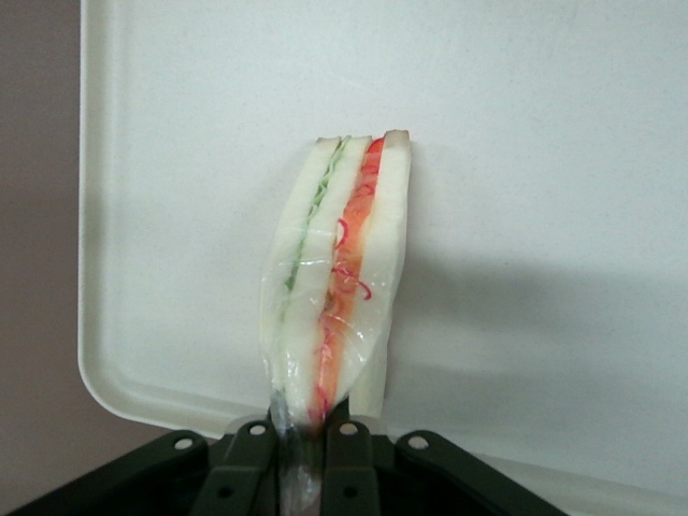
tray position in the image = (536,161)
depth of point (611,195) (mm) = 201
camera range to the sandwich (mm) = 147
